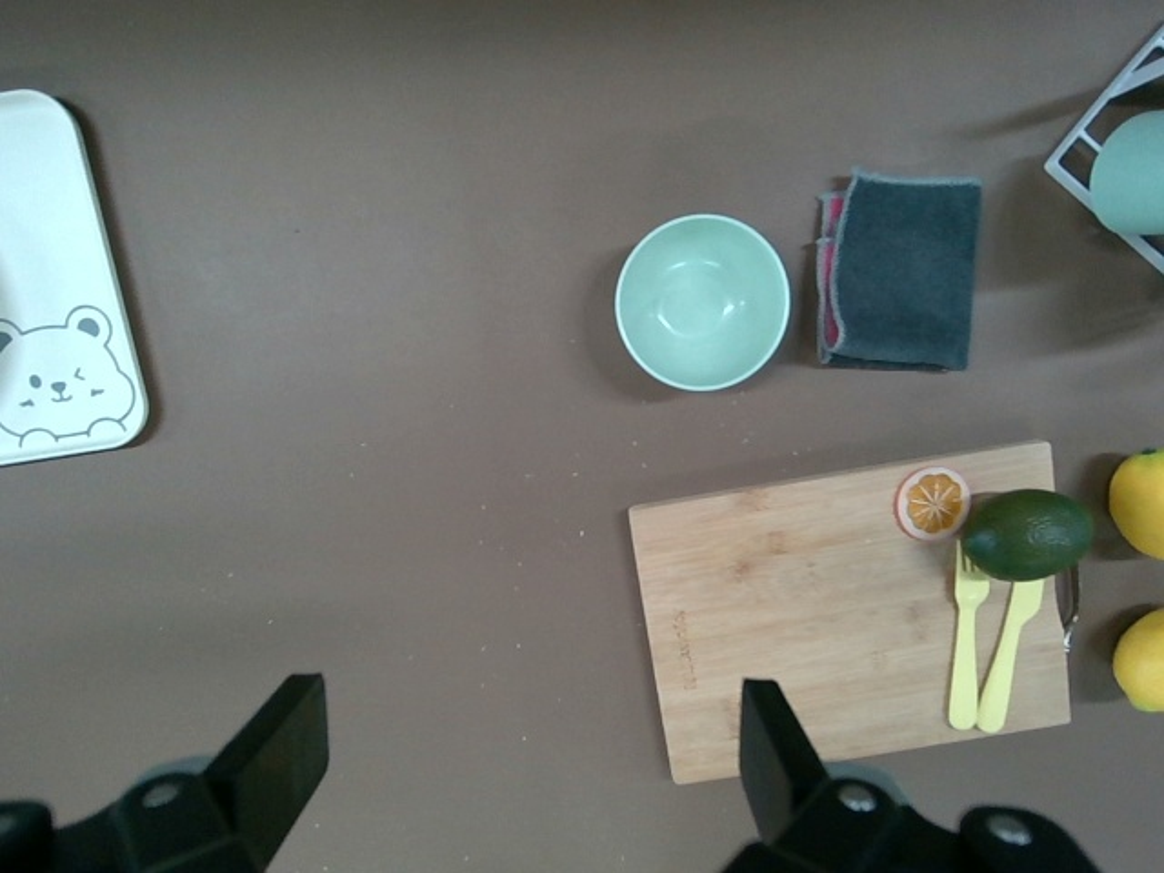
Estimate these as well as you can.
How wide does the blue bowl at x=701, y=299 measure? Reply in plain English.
It measures about 0.119 meters.
